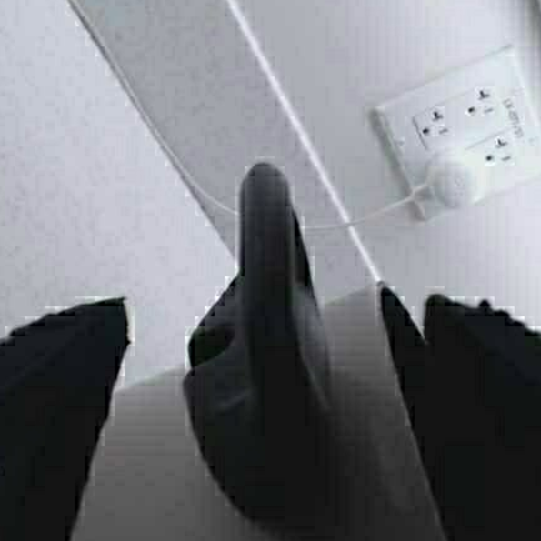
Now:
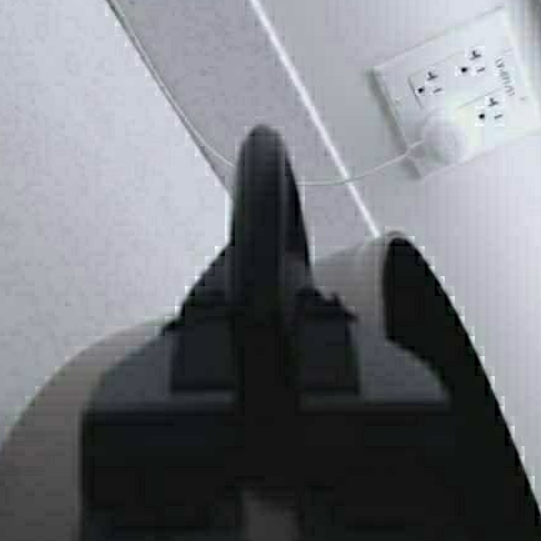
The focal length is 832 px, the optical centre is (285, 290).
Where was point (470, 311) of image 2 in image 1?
hidden
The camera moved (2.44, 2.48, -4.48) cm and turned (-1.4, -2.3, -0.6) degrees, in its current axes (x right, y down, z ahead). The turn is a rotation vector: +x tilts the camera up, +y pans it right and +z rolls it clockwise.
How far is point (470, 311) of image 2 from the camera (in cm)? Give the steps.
Match in image 1: hidden, so can't triangulate
Depth ≈ 77.4 cm
